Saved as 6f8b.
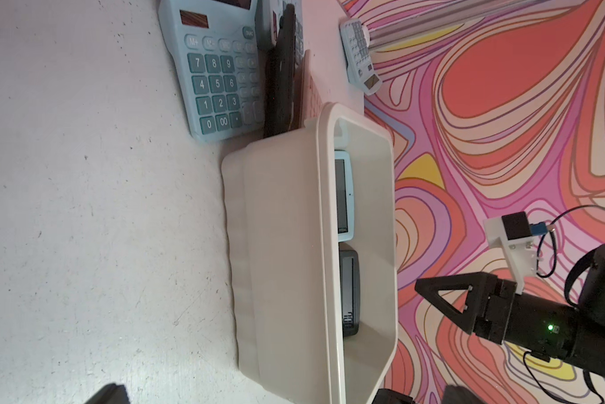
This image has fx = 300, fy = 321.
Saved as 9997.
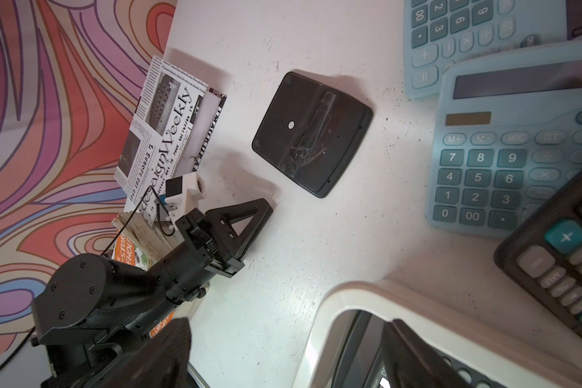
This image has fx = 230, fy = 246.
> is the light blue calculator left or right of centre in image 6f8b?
Left
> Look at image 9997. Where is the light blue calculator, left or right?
Right
